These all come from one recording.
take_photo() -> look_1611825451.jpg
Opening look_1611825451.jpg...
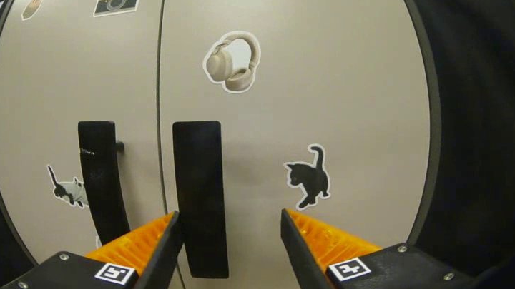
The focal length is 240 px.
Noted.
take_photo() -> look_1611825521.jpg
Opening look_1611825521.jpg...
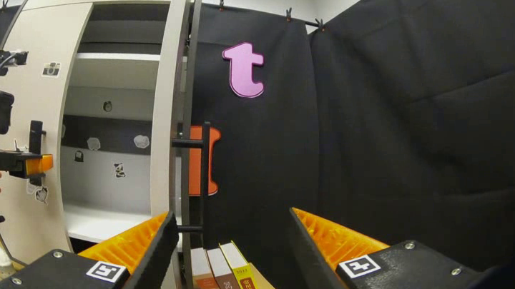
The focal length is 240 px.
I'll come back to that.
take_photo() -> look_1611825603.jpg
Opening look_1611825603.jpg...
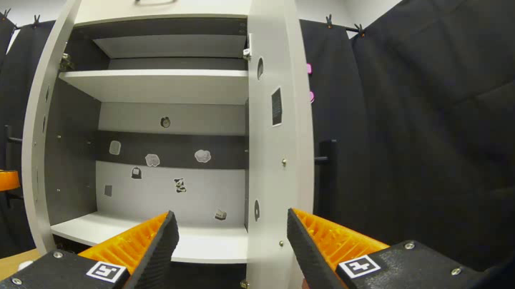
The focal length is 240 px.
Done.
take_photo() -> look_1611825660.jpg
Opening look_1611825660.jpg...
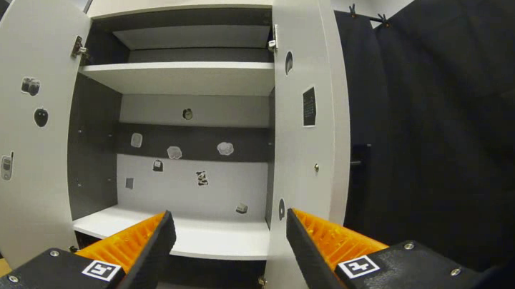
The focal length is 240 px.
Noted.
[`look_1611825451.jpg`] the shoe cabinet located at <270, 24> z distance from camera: 0.18 meters
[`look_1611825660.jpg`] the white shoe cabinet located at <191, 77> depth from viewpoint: 0.46 meters
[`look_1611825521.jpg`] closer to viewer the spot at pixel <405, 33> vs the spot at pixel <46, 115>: the spot at pixel <46, 115>
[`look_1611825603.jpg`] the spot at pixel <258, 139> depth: 0.30 meters
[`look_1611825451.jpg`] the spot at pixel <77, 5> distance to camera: 0.16 meters
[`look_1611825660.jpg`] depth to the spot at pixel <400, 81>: 0.87 meters
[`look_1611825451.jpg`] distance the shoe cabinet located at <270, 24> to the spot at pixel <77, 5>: 0.23 meters
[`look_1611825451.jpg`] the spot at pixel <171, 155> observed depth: 0.18 meters
